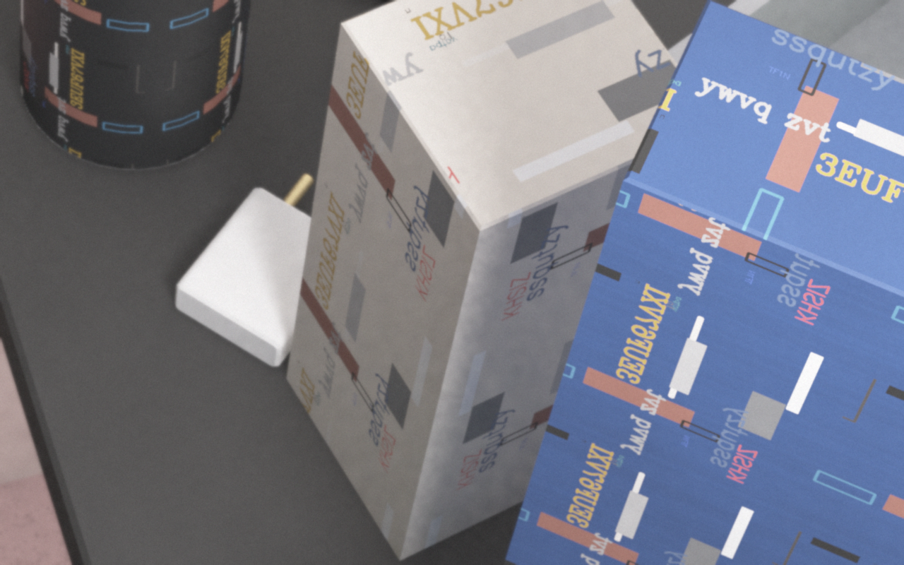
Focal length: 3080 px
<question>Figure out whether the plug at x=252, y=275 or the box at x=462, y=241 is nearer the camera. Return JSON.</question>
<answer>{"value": "box"}</answer>
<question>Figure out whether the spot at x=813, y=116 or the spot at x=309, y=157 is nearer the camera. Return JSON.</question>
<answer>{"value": "spot at x=813, y=116"}</answer>
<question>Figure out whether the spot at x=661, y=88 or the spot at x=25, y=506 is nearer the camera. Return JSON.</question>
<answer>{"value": "spot at x=661, y=88"}</answer>
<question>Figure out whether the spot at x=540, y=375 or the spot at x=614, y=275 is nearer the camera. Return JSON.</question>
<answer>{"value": "spot at x=614, y=275"}</answer>
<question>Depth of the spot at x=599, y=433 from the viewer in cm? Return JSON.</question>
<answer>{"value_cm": 74.0}</answer>
